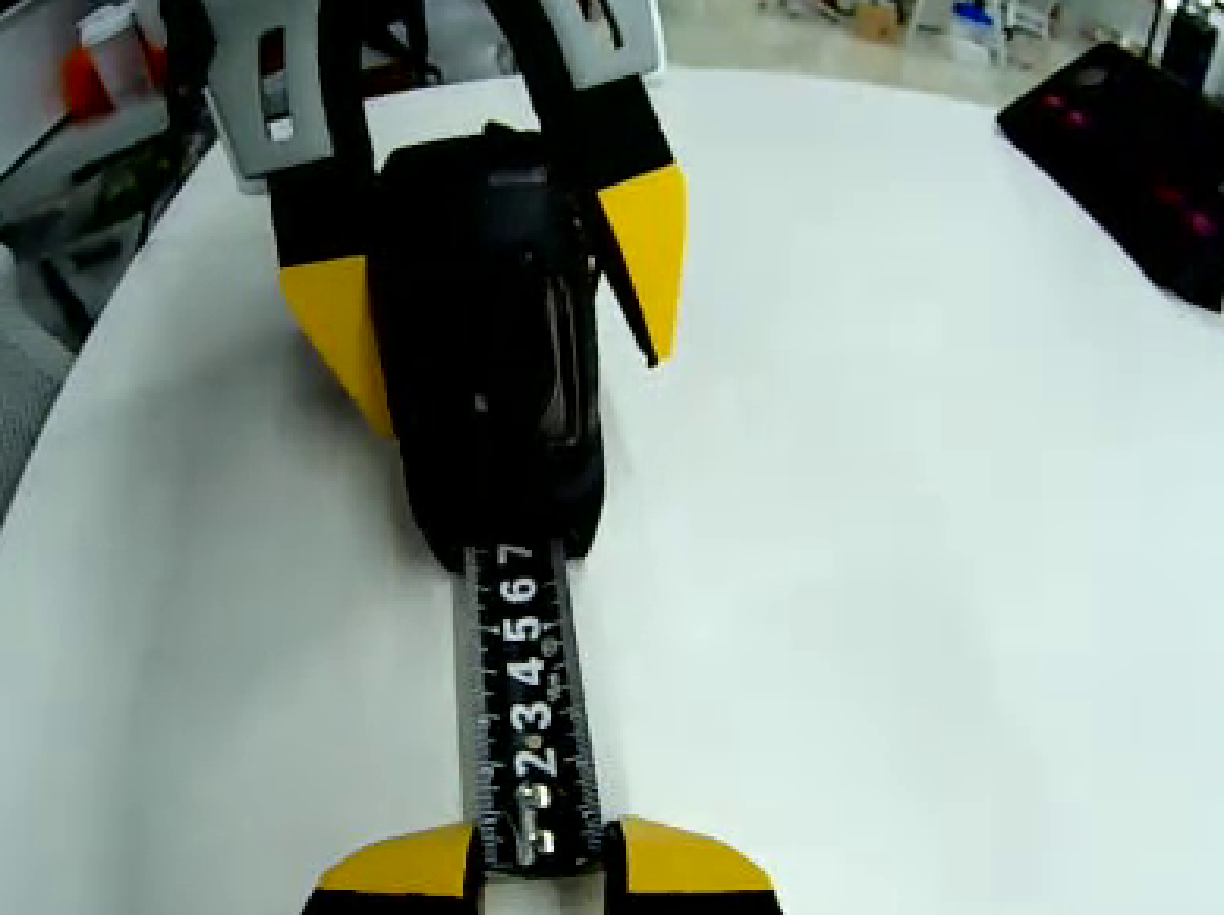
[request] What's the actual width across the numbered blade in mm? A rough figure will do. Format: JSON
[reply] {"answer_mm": 23}
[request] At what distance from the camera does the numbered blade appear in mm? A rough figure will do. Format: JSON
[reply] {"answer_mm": 119}
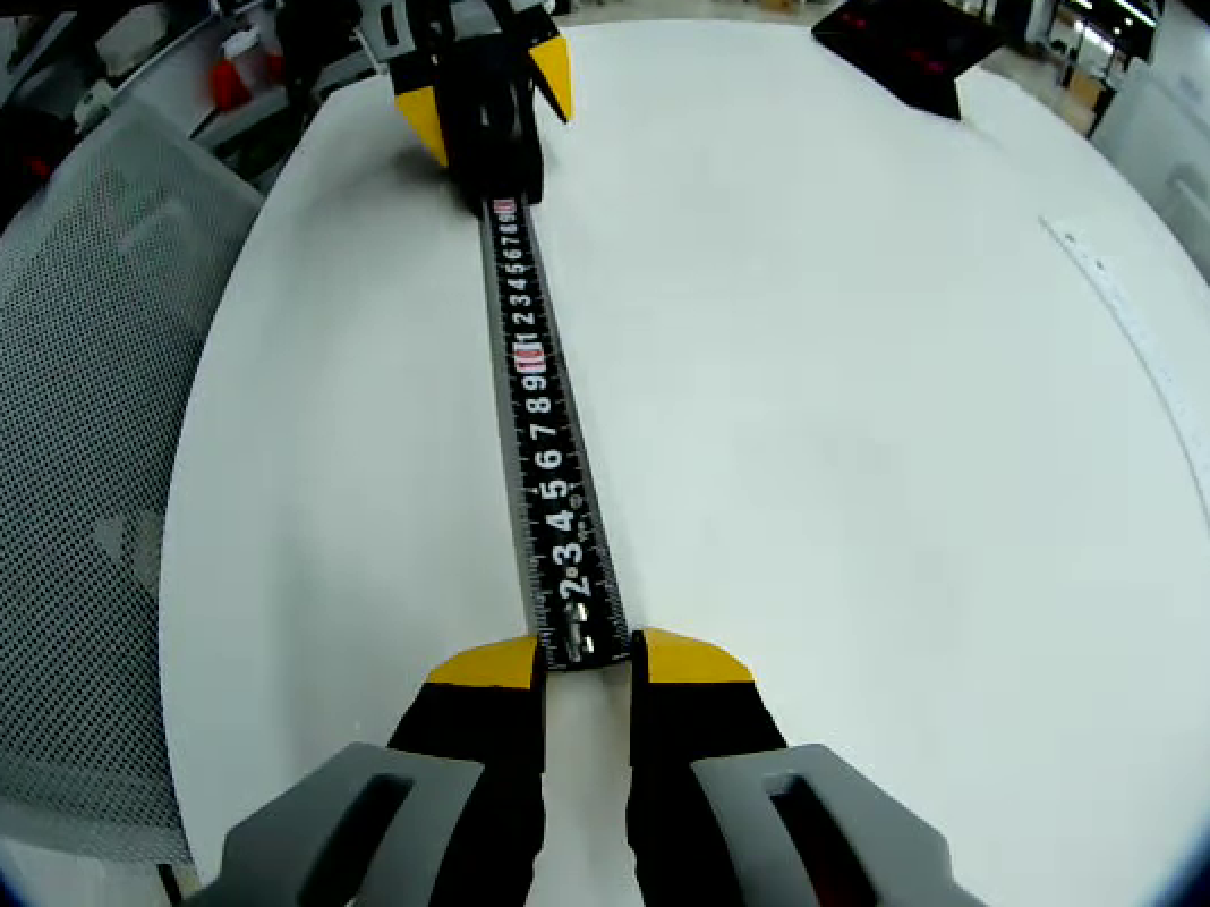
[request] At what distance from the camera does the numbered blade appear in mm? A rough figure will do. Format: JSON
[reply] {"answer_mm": 117}
